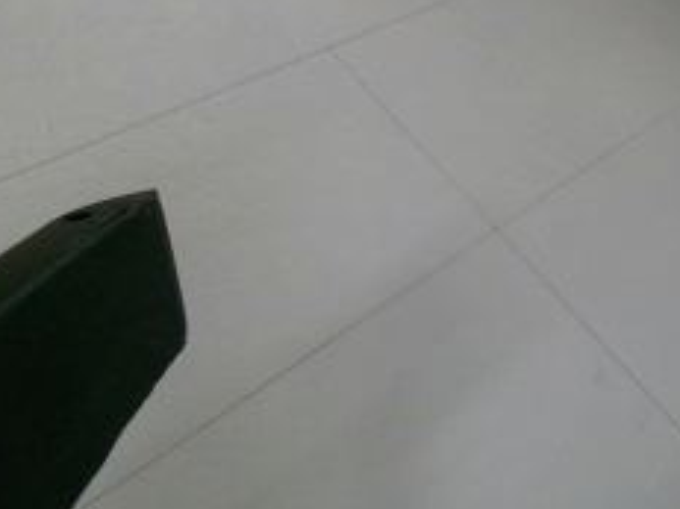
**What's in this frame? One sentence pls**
A dark, angular part pokes in from the left over a pale grey surface crossed by thin straight lines.

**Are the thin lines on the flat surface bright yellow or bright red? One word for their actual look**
Dark

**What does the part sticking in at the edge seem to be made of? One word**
Plastic

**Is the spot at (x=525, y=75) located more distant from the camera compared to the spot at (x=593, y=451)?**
Yep

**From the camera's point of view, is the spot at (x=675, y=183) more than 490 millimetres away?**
Nope

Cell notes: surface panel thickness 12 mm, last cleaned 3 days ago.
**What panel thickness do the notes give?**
The notes give a panel thickness of 12 mm.

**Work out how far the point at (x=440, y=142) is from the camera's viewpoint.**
About 222 millimetres

